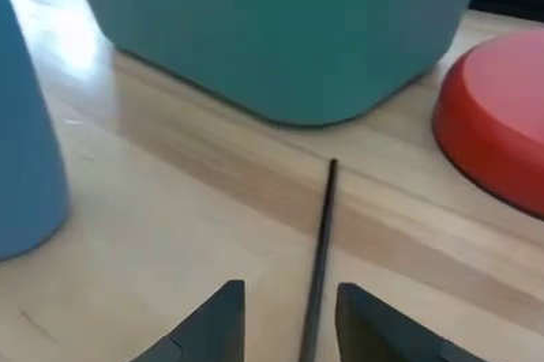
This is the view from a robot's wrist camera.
does the black paintbrush at (316, 272) fall within 15 centimetres of gripper tips
Answer yes or no.
Yes
